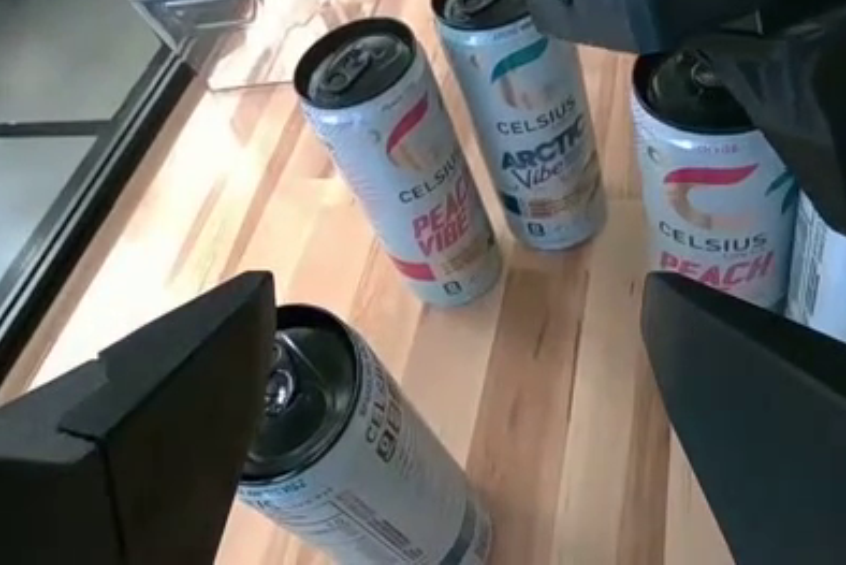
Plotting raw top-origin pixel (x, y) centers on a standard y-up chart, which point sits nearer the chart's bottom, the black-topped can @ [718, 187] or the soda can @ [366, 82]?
The soda can.
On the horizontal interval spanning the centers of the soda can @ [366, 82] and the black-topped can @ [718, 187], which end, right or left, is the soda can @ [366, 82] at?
Left.
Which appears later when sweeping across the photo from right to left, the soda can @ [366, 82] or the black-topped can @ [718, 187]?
The soda can.
